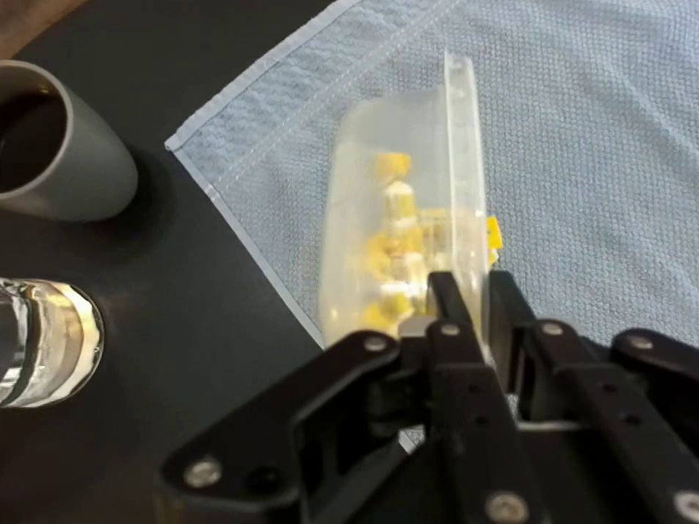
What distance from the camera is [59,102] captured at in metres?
0.399

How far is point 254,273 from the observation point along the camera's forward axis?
41.5 centimetres

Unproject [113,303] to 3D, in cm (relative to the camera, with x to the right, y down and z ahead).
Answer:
(-18.2, 3.2, 42.4)

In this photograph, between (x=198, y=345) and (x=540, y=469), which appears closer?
(x=540, y=469)

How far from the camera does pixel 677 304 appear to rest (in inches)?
14.57

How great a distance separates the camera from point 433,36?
43.0cm

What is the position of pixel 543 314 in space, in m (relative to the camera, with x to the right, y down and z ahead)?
(0.141, 0.038, 0.381)

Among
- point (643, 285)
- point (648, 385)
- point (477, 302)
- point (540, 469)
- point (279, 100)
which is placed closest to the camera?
point (540, 469)

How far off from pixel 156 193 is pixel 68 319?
116mm

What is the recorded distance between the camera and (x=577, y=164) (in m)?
0.398

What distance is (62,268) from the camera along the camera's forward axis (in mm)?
434

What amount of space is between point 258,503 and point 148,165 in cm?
39.9

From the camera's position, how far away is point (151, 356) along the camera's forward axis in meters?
0.414

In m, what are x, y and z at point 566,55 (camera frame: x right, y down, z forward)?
(0.171, -0.163, 0.412)

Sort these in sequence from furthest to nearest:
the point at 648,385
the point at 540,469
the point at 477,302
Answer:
the point at 477,302, the point at 648,385, the point at 540,469

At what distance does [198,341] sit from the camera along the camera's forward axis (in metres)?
0.412

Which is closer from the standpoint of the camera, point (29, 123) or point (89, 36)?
point (29, 123)

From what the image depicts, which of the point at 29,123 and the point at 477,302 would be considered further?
the point at 29,123

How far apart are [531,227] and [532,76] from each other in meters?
0.123

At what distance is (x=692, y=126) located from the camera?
15.39 inches

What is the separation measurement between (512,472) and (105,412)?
15.88 inches

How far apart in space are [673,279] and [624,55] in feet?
0.585

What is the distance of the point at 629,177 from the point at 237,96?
31.3 centimetres
